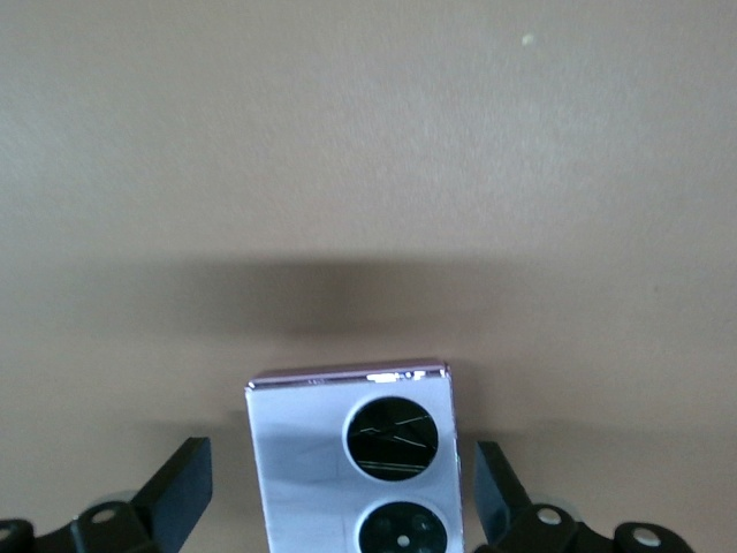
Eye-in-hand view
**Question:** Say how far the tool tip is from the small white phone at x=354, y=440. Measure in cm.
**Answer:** About 1.1cm

